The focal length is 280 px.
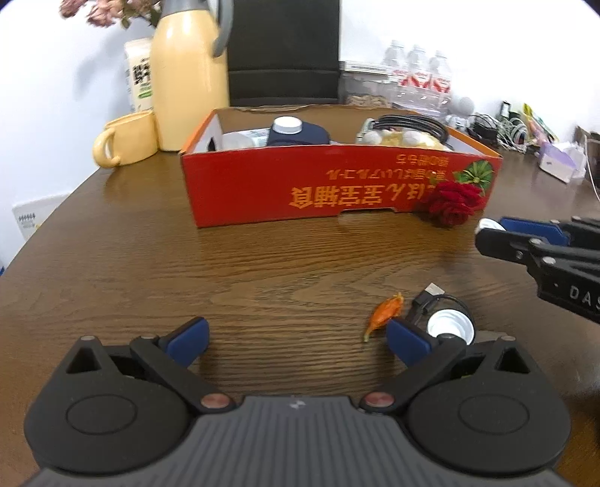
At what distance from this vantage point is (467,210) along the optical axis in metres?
0.221

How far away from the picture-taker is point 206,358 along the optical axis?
14.3 centimetres

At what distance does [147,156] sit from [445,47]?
2.535 feet

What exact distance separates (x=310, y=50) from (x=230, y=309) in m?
0.531

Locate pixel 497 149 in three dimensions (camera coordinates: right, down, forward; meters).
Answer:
(0.528, -0.268, 0.573)

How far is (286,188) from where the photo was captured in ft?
0.752

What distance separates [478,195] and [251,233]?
21.1 centimetres

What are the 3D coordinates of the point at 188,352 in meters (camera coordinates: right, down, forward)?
(-0.049, 0.045, 0.112)

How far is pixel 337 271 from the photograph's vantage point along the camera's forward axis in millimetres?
201

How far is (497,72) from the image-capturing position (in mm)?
555

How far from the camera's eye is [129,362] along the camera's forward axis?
0.258 feet

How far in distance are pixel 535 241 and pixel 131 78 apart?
2.057 feet

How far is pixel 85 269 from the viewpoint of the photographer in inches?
7.73

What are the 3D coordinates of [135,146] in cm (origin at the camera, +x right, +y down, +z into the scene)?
(-27.4, -17.4, 39.0)

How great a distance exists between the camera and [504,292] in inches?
7.10

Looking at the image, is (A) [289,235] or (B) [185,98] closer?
(A) [289,235]

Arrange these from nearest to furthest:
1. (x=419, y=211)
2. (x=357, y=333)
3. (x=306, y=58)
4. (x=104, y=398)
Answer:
(x=104, y=398), (x=357, y=333), (x=419, y=211), (x=306, y=58)

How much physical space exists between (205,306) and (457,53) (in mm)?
847

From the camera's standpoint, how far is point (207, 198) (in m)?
0.223

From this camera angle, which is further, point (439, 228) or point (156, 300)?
point (439, 228)

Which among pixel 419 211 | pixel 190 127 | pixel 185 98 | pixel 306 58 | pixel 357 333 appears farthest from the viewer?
pixel 306 58

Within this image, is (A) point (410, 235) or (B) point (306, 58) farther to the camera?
(B) point (306, 58)

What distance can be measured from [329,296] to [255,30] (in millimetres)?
546
